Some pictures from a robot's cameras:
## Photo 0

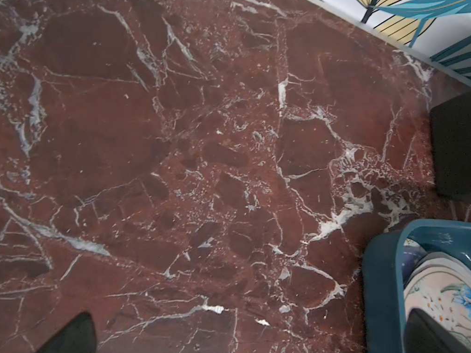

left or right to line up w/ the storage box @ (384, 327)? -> Right
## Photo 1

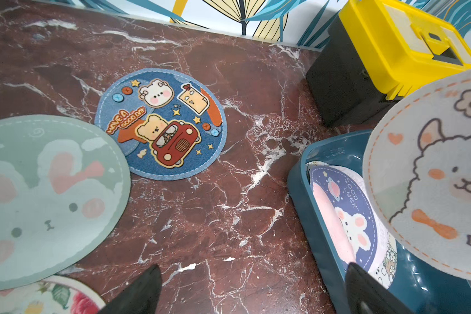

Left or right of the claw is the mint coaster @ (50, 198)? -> Left
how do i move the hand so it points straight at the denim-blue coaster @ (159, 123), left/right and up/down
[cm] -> 14.0 cm to the left, 1.3 cm up
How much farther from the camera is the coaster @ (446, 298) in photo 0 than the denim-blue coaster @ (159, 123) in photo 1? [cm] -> 10.1 cm
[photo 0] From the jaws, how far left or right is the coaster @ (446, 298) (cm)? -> 24.2 cm to the right
